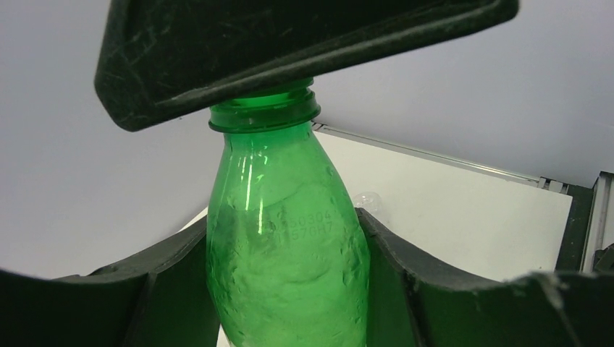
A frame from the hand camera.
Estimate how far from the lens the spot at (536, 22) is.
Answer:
54.8 centimetres
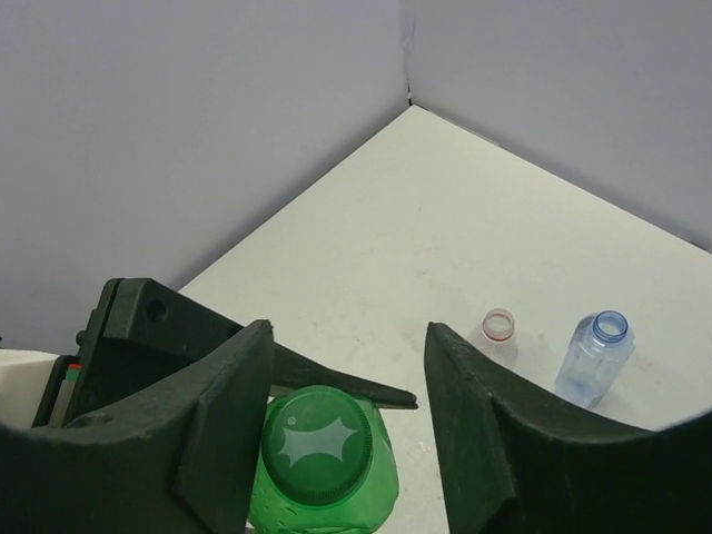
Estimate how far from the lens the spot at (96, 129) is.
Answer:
59.1 centimetres
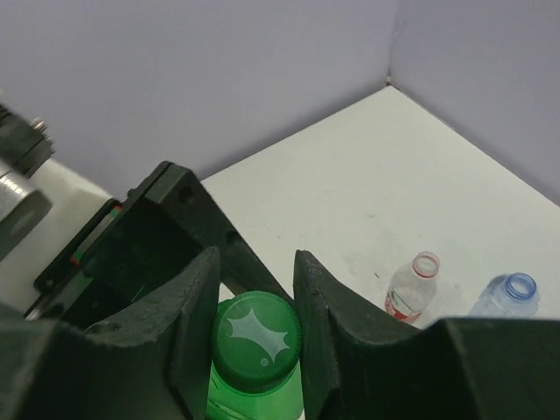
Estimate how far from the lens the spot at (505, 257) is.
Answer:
65.5 centimetres
